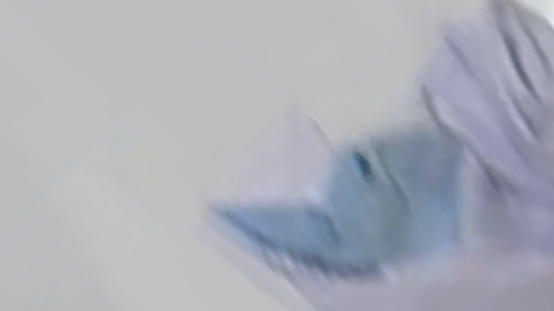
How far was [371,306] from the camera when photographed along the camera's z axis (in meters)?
0.759

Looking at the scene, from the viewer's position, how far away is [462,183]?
0.804 meters

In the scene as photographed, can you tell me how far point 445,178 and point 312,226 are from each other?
3.39 inches

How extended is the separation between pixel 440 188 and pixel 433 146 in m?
0.029

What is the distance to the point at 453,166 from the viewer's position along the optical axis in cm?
81.1

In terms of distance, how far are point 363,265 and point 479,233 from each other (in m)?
0.071

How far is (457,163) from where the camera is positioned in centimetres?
81.2

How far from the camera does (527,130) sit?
786 mm

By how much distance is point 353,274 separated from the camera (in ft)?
2.561

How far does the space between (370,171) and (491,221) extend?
7.8 cm

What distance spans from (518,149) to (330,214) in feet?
0.391

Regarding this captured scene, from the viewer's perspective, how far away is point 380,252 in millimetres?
785

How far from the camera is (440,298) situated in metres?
0.767

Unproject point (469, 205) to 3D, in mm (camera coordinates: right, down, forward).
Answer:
(115, 30, 797)

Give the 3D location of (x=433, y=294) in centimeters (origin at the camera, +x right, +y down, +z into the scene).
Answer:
(9.0, 8.0, 76.7)

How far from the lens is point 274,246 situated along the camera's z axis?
2.630ft

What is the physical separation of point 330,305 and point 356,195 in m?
0.073

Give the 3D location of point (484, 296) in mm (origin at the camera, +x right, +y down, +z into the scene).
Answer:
(119, 81, 770)
